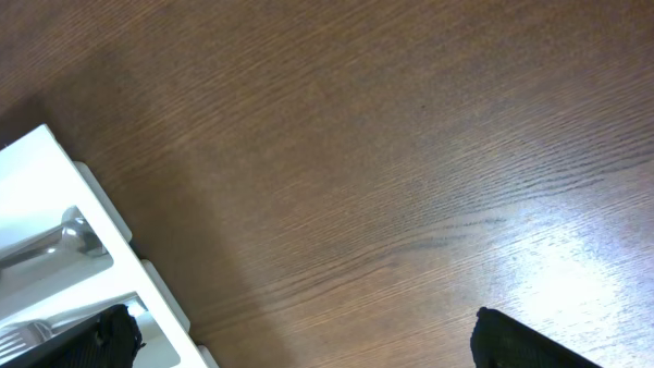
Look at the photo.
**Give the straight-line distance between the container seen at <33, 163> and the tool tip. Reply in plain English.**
Straight-line range from the fingertips to the container seen at <33, 163>: 30.3 centimeters.

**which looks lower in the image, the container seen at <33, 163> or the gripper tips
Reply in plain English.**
The gripper tips are lower in the image.

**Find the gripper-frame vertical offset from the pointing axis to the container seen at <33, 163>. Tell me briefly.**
You'd move 2.6 centimeters down.

